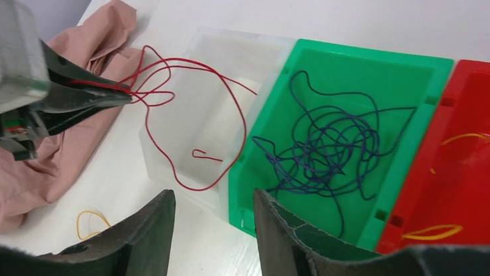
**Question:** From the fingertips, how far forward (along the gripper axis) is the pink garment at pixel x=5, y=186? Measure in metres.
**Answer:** 0.153 metres

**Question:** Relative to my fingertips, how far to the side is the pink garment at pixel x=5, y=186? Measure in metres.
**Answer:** left 0.305 metres

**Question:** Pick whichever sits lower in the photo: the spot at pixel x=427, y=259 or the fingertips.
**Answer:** the spot at pixel x=427, y=259

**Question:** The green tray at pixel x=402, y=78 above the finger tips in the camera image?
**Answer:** yes

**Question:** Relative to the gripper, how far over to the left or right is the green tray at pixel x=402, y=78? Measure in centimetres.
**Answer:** right 15.1 centimetres

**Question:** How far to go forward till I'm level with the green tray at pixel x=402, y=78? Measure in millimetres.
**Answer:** 114 millimetres

